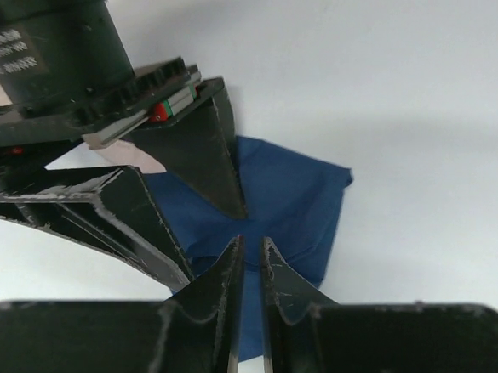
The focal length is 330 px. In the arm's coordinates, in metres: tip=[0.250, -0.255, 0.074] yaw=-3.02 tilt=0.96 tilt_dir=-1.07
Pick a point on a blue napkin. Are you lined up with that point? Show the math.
Blue napkin: at (294, 191)
Going straight down, the gripper lands at: (295, 233)
Gap right in the picture ~ -0.001 m
Gap up in the picture ~ 0.025 m
Picture right, in the arm's axes = (cos(yaw), sin(yaw)) = (cos(-3.02), sin(-3.02)) = (-0.993, -0.121)
Picture up, in the arm's axes = (-sin(yaw), cos(yaw)) = (0.121, -0.993)
Move = gap right * picture right + gap up * picture up = -0.001 * (-0.993, -0.121) + 0.025 * (0.121, -0.993) = (0.004, -0.025) m
Target = tip + move = (0.250, -0.255) + (0.004, -0.025) = (0.254, -0.280) m
Distance to move = sqrt(0.004**2 + (-0.025)**2) = 0.025 m
Lined up (within 0.02 m)? 0.025 >= 0.02, so no
